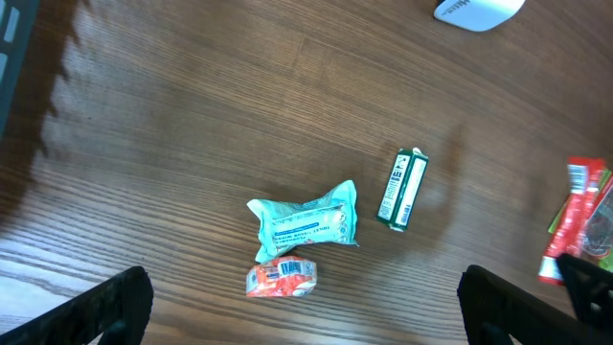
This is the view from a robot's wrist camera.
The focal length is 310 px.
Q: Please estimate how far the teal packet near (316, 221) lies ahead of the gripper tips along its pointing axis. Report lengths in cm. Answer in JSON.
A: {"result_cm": 20.8}
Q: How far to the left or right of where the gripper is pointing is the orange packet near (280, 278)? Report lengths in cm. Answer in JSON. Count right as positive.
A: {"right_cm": -2.9}
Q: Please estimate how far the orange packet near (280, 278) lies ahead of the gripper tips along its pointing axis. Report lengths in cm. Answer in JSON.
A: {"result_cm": 17.5}
